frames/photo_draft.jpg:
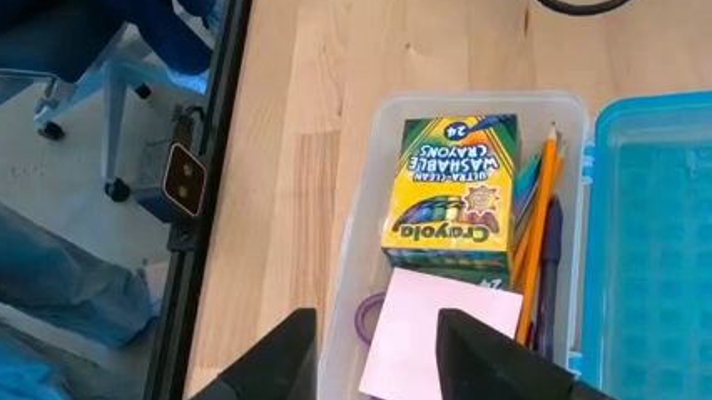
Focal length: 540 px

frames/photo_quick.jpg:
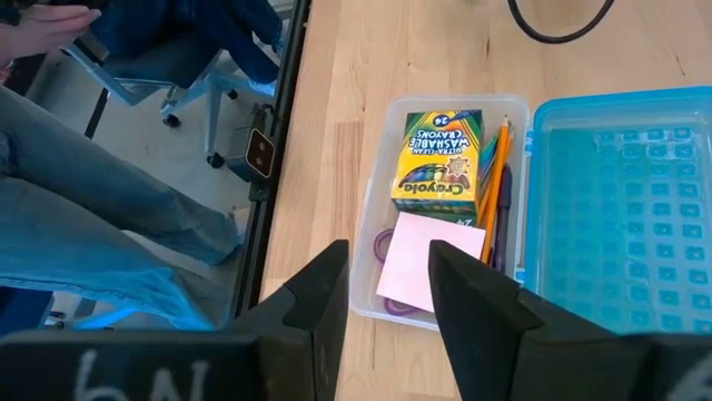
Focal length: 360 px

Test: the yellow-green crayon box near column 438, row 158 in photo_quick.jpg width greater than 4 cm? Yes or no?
yes
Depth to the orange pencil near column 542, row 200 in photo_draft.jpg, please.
About 32.2 cm from the camera.
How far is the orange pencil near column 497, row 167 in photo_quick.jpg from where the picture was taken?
32.2 cm or so.
